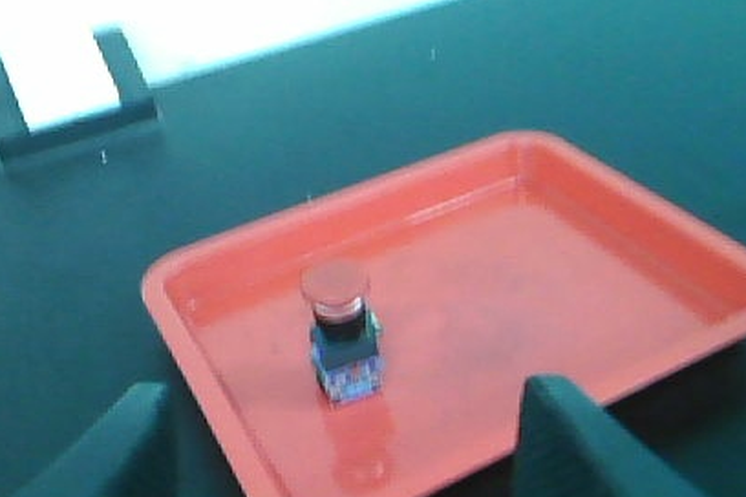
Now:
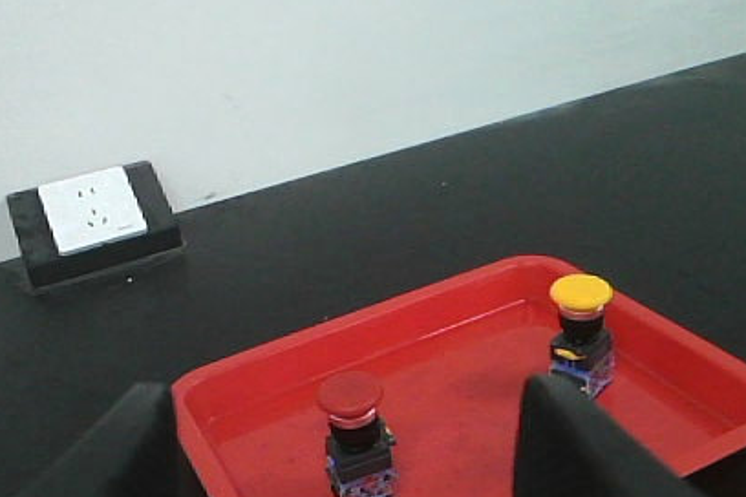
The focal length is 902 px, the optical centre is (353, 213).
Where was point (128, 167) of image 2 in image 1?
[98, 33]
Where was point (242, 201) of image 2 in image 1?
[220, 70]
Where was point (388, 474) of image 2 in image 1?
[373, 361]
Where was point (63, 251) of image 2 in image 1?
[31, 123]
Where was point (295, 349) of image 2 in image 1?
[277, 232]
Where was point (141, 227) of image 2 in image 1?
[114, 98]
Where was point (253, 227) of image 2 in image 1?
[232, 99]
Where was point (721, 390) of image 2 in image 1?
[718, 275]
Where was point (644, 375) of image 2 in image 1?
[638, 259]
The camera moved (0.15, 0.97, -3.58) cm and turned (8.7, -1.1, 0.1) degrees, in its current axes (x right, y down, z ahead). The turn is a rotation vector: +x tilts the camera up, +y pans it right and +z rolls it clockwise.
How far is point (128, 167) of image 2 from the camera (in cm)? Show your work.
In image 1: (98, 33)
Lens distortion: small
Without the rotation = (98, 33) rotated by (-8.7, 1.1, -0.1) degrees = (121, 173)
Disparity in x = 121 - 128 = -7 px, too small to triangulate
Depth ~ 93.7 cm
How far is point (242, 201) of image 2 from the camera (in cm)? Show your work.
In image 1: (220, 70)
Lens distortion: small
Without the rotation = (220, 70) rotated by (-8.7, 1.1, -0.1) degrees = (239, 209)
Disparity in y = 209 - 201 = 8 px, too small to triangulate
Depth ~ 99.5 cm
